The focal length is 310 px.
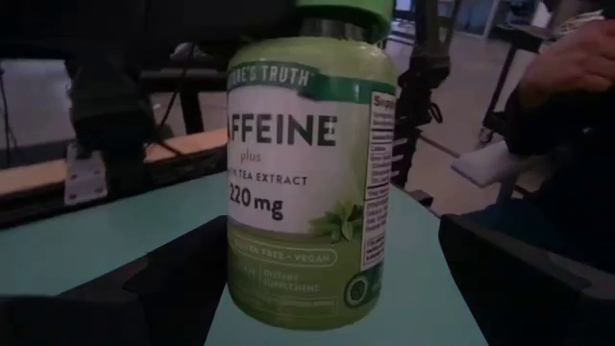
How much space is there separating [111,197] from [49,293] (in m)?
0.150

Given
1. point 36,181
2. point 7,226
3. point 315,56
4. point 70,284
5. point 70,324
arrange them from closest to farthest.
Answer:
point 70,324 → point 315,56 → point 70,284 → point 7,226 → point 36,181

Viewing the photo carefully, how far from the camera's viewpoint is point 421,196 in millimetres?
479

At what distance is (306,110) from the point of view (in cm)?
7.4

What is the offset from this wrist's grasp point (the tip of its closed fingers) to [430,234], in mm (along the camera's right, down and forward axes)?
(147, 59, 299)

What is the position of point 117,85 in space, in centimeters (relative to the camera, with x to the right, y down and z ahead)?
(-25.0, -11.8, 40.1)

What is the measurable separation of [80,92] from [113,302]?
432 millimetres

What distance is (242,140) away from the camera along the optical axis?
0.080 m

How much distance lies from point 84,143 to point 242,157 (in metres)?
0.452

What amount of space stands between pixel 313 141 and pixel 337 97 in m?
0.012

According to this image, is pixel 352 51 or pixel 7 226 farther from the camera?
pixel 7 226

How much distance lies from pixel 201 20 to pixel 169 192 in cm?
42.0

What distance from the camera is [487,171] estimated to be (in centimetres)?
61.9

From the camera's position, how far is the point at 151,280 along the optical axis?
2.49 inches

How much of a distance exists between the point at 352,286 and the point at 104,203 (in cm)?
45.5

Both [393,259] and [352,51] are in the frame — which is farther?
[393,259]

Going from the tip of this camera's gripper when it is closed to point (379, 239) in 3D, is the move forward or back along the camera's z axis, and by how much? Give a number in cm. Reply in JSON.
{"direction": "back", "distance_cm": 2.2}

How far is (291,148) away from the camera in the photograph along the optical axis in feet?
0.248

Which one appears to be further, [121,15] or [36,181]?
[36,181]

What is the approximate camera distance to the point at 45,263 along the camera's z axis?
0.341 metres

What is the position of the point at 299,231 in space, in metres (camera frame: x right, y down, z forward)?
(-0.003, 0.014, 0.078)

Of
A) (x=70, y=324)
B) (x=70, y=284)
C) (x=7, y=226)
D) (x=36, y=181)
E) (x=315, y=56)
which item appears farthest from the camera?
(x=36, y=181)

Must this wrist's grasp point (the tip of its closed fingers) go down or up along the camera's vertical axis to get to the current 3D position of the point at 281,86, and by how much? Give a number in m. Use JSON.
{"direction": "up", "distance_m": 0.040}

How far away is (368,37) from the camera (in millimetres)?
88

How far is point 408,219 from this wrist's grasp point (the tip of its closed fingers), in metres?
0.350

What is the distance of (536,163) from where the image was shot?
662 mm

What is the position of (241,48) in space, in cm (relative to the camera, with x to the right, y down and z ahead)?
(-1.8, -3.4, 8.3)
